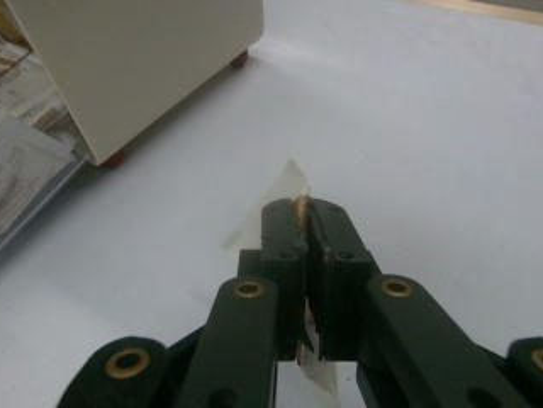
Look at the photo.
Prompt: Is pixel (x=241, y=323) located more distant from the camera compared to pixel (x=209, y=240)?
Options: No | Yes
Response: No

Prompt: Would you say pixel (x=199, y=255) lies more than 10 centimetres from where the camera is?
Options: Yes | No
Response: Yes

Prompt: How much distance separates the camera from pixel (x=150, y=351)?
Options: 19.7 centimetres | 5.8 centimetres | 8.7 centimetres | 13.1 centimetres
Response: 5.8 centimetres

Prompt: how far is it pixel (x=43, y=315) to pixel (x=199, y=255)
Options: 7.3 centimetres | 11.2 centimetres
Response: 7.3 centimetres

